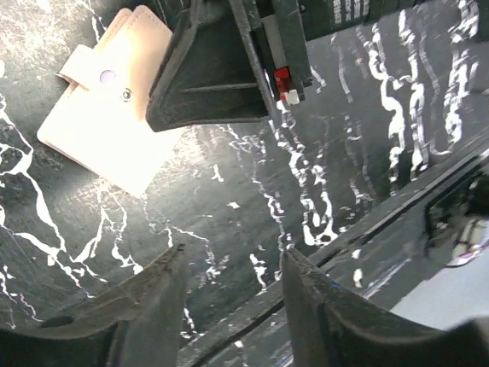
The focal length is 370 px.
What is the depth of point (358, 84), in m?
0.365
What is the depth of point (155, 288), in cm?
9.7
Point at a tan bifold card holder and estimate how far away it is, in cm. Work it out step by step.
Location: (96, 128)
Edges: (84, 167), (166, 27)
Span in the image = sqrt((166 - 84)^2 + (167 - 27)^2) = 162 px
Actual span ≈ 10.3 cm
Depth = focal length * actual span / span in the image = 370 * 10.3 / 162 = 23.5 cm
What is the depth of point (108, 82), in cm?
21.7
